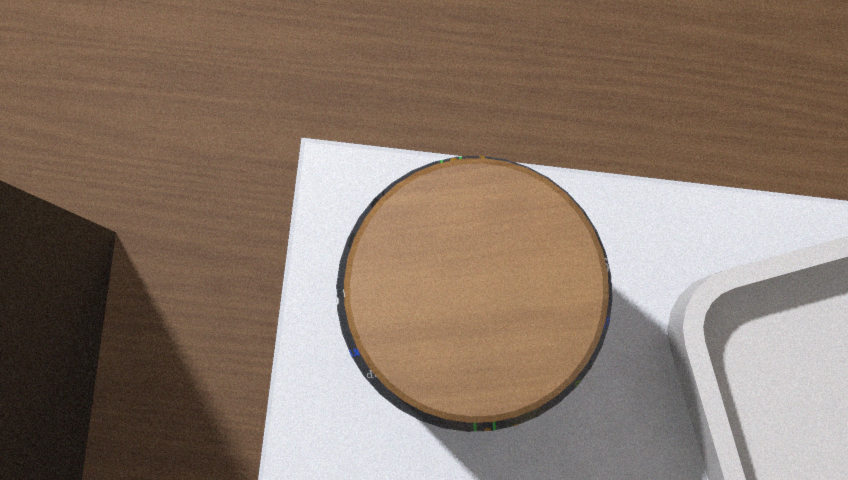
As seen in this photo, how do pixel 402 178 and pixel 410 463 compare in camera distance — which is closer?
pixel 402 178

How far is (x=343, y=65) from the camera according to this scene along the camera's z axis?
1365 millimetres

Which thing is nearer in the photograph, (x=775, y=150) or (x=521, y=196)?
(x=521, y=196)

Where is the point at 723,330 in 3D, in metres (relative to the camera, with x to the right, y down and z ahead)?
(0.119, 0.036, 0.555)

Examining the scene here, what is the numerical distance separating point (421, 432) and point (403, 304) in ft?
0.456

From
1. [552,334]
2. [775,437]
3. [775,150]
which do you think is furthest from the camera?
[775,150]

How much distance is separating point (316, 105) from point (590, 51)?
0.274 m

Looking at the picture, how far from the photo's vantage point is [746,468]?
1.805 ft

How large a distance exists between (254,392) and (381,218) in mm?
930

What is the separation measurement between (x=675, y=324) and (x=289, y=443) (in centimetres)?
15.9

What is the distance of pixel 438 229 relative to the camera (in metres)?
0.430

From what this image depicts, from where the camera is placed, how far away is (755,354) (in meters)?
0.554

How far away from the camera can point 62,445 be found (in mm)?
1240

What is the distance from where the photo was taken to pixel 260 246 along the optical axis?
134.9cm

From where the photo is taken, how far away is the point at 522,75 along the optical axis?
1364 millimetres

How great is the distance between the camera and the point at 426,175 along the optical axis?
0.432m

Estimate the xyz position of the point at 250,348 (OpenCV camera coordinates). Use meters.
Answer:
(-0.167, 0.104, 1.339)

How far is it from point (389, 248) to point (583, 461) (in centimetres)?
16.8

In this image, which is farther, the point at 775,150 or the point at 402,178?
the point at 775,150

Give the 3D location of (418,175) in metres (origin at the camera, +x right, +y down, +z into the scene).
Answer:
(-0.002, -0.020, 0.432)

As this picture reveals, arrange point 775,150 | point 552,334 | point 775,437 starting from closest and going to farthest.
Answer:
point 552,334 < point 775,437 < point 775,150

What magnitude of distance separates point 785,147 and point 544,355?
99.1 cm

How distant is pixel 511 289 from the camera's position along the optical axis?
428 millimetres
